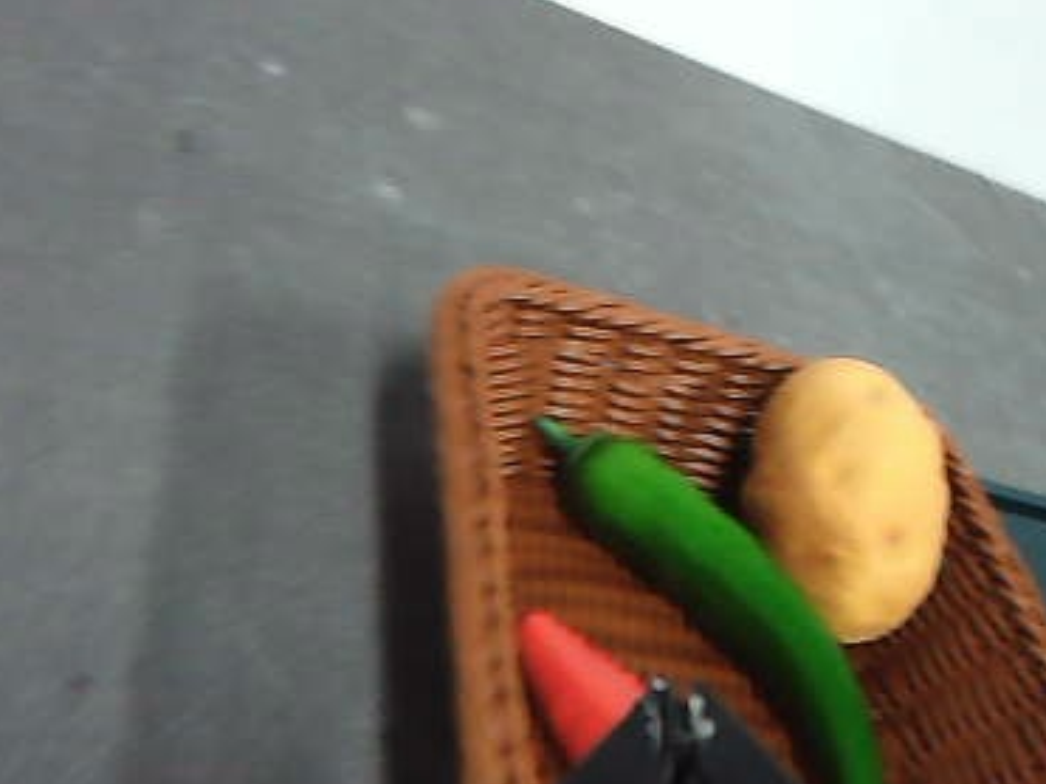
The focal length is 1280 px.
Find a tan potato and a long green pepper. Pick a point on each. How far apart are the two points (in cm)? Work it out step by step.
Tan potato: at (852, 500), depth: about 38.8 cm
Long green pepper: at (728, 596), depth: about 38.1 cm
Difference in the image plane: about 4.7 cm
Depth difference = 38.8 - 38.1 = 0.7 cm
Straight-line distance = sqrt(difference in the image plane^2 + depth difference^2) = sqrt(4.7^2 + 0.7^2) = 4.8 cm
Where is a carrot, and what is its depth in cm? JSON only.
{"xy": [576, 681], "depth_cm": 33.0}
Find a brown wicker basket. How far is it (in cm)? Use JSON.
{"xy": [494, 500], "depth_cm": 31.5}
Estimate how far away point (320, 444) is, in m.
0.394
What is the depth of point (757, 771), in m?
0.109
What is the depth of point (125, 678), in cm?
30.6
